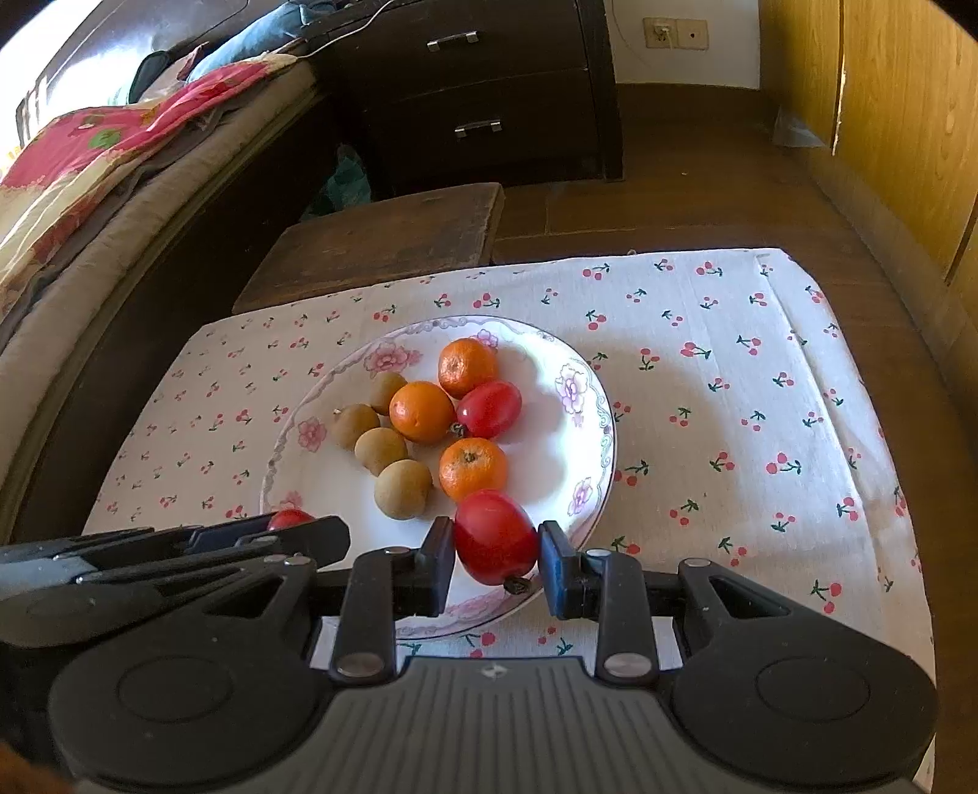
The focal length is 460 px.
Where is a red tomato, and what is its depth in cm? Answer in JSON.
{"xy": [497, 544], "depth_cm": 13.4}
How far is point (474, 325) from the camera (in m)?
0.264
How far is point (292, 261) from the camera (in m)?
0.437
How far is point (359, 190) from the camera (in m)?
0.842
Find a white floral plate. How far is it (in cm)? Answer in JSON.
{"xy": [558, 447], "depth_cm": 22.5}
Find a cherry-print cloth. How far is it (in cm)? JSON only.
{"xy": [755, 462], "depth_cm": 20.2}
